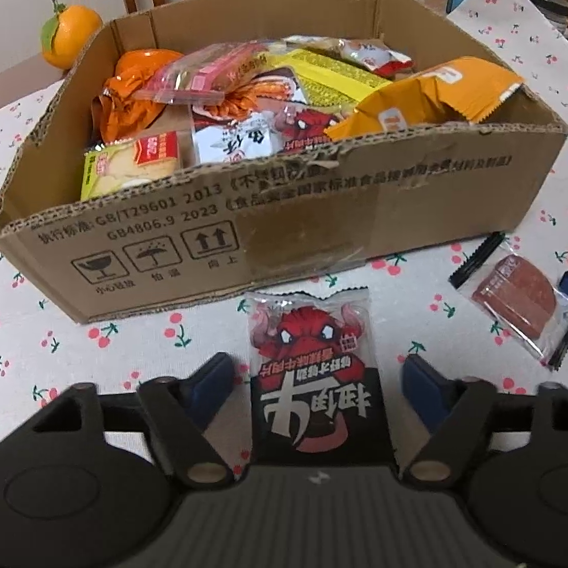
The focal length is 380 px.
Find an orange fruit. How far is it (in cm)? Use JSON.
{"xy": [63, 36], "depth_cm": 28.4}
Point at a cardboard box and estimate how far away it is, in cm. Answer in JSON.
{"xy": [208, 232], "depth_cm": 13.5}
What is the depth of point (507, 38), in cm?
34.7
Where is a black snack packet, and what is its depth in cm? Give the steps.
Pixel: (318, 410)
Opposite edges: (250, 383), (378, 379)
Size in pixels = √((378 − 250)² + (383 − 379)²) = 128 px
Actual size ≈ 5.0 cm
Depth = focal length × actual size ÷ size in pixels = 380 × 5.0 ÷ 128 = 14.8 cm
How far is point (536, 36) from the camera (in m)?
0.32
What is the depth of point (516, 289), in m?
0.18
